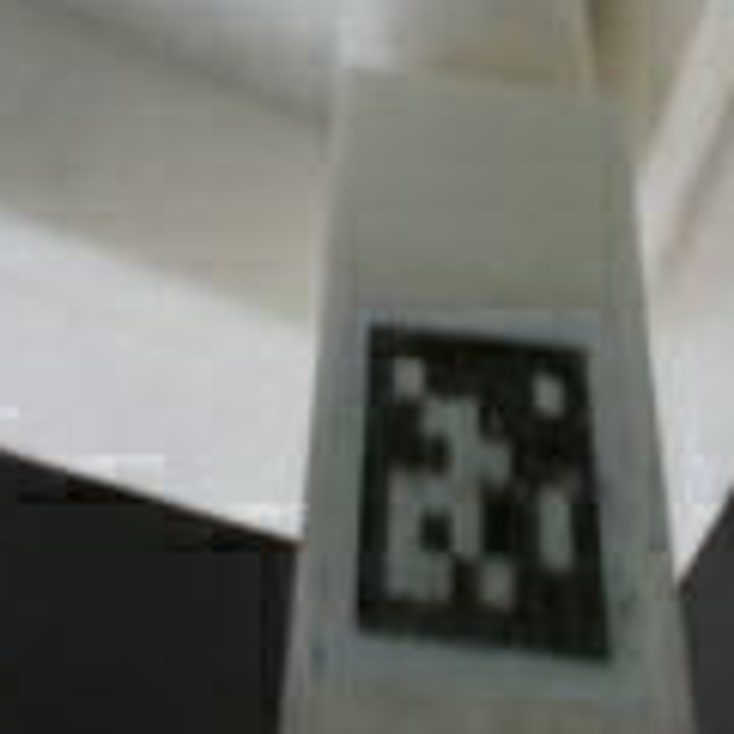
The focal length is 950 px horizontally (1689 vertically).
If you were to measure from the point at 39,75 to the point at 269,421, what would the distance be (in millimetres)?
40

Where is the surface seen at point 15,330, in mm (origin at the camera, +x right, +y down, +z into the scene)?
(-46, -3, 129)

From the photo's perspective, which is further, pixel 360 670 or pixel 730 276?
pixel 730 276

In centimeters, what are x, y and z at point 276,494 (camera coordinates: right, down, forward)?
(-1.3, 1.1, 14.1)

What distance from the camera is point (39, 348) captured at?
5.14 inches

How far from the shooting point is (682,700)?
0.233ft

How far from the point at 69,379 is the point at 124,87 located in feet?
0.08

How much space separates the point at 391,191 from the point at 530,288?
1.5cm

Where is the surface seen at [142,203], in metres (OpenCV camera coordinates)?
(-0.029, -0.012, 0.128)

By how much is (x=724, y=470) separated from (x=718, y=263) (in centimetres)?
2.4

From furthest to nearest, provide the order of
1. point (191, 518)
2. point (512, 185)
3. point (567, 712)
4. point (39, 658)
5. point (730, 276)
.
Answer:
point (39, 658)
point (191, 518)
point (730, 276)
point (512, 185)
point (567, 712)

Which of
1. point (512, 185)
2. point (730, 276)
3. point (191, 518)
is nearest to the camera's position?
point (512, 185)

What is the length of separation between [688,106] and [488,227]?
3.1 cm

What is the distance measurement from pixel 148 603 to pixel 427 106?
12.6 cm

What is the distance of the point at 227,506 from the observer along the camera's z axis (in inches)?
5.63

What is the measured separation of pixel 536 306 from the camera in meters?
0.09

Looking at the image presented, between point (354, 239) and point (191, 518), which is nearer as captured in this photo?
point (354, 239)

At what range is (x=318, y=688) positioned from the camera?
7.1 cm

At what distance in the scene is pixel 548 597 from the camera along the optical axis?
0.07 m

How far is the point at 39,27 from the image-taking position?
0.442 ft

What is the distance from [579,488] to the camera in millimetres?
79

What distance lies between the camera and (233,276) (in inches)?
4.99
